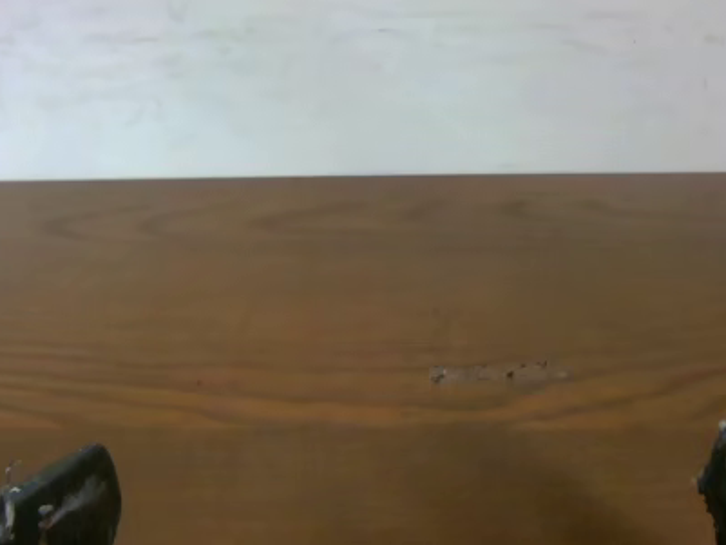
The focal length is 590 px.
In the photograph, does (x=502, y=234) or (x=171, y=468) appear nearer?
(x=171, y=468)

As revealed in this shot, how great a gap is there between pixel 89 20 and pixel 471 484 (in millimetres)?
533

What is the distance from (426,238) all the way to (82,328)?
269 millimetres

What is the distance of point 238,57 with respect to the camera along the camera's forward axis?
56.6 centimetres

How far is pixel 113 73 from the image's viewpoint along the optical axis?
1.913 ft

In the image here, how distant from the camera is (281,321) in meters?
0.405

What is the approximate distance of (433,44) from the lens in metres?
0.546

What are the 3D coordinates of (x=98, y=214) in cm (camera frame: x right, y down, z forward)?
(-24.5, -5.4, 56.0)

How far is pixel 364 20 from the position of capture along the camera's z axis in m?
0.540

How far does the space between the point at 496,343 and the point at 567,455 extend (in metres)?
0.095

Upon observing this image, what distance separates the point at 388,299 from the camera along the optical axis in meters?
0.423

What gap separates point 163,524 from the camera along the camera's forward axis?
0.275 metres

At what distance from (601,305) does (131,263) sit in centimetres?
36.3

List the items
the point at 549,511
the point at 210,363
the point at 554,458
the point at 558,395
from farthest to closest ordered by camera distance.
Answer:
the point at 210,363 → the point at 558,395 → the point at 554,458 → the point at 549,511

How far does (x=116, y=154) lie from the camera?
0.626 metres

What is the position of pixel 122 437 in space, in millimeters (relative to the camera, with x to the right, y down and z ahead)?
(-130, 89, 323)

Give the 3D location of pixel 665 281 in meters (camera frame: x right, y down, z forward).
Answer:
(0.225, 0.007, 0.424)

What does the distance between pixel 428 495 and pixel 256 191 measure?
0.389 metres

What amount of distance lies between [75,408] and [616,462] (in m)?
0.300

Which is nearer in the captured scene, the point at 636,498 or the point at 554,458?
the point at 636,498

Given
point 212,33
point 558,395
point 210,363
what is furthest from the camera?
point 212,33

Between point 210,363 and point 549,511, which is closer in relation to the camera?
point 549,511

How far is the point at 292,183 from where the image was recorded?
1.986 feet
